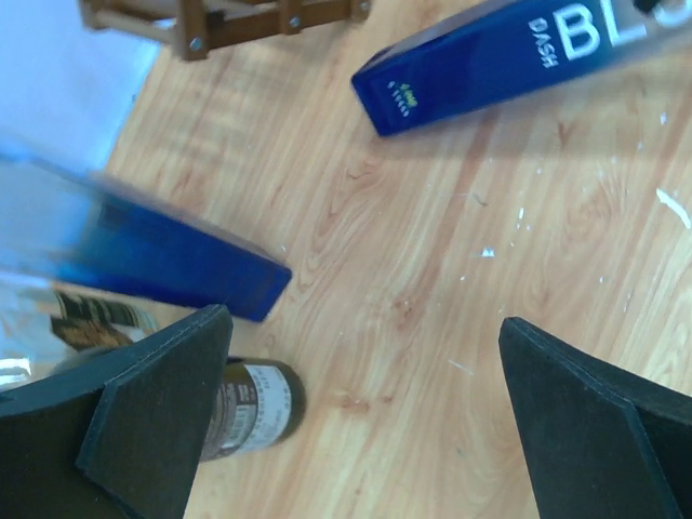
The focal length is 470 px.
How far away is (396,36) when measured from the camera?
0.46m

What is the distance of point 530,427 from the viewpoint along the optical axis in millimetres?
120

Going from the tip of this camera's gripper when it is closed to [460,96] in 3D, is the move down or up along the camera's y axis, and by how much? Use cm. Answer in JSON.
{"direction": "up", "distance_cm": 14.1}

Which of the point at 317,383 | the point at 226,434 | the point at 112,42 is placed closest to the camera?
the point at 226,434

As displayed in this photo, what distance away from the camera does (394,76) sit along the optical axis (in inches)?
14.15

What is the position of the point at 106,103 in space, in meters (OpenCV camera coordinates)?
(-0.298, -0.195, 0.593)

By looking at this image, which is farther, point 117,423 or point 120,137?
point 120,137

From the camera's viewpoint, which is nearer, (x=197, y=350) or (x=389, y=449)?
(x=197, y=350)

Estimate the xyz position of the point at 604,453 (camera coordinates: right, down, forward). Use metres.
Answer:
(0.046, 0.035, 0.080)

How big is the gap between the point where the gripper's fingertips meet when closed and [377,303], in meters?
0.26

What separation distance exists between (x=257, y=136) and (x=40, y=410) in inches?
18.12

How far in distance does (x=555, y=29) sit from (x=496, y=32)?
0.118ft

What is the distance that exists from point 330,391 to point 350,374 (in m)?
0.02

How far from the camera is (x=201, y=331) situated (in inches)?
5.07

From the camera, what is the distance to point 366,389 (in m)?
0.39

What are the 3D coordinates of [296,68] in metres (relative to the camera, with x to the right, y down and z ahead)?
(-0.052, -0.204, 0.504)

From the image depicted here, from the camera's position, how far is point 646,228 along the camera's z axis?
1.089 ft

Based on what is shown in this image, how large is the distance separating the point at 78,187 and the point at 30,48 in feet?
1.23

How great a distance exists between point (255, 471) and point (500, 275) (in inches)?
10.64

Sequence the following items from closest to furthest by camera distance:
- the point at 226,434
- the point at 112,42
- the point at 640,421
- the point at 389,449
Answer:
the point at 640,421, the point at 226,434, the point at 389,449, the point at 112,42

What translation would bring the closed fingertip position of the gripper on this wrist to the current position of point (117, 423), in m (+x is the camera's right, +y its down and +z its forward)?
(-0.048, 0.010, -0.062)

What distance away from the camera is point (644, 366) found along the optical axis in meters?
0.31

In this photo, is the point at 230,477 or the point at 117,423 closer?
the point at 117,423

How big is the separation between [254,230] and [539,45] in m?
0.30

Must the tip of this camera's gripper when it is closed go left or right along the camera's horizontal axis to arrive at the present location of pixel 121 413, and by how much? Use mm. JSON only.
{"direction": "left", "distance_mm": 48}

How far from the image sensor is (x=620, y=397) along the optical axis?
8.1 centimetres

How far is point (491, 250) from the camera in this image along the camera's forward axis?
0.37m
